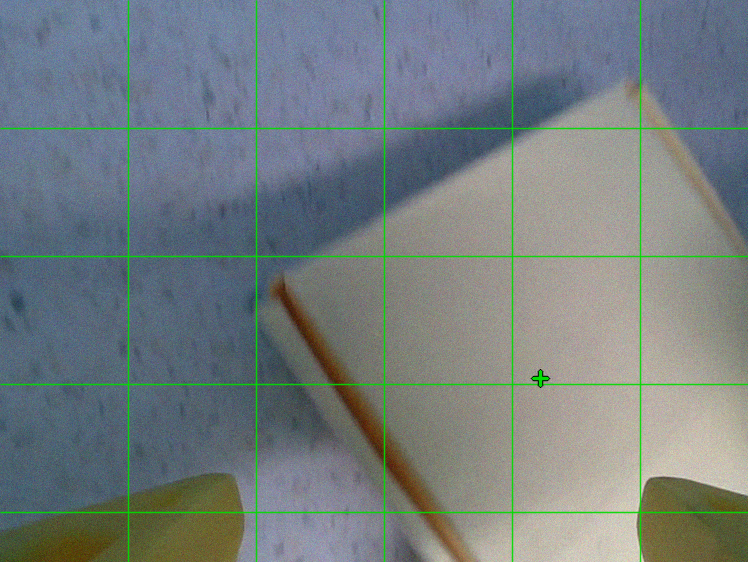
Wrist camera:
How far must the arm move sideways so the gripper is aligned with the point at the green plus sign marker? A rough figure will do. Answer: The lateral offset of the point at the green plus sign marker from the gripper fingertips is 3cm right.
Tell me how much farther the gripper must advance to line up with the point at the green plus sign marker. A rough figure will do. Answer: In the pointing direction, the distance still to close between the jaws and the point at the green plus sign marker is 6cm.
